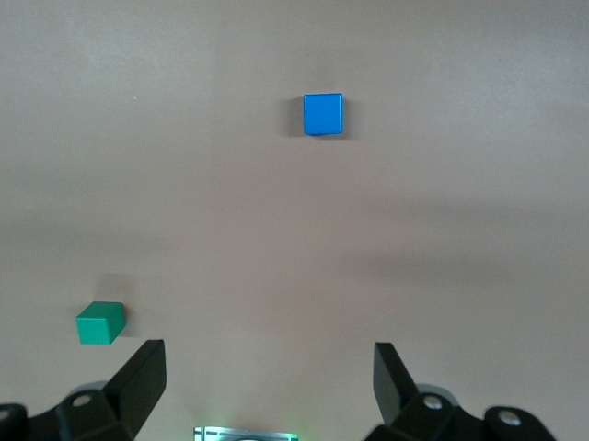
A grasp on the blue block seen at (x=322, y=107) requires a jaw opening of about 5 centimeters.
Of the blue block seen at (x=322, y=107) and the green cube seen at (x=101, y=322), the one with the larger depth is the green cube.
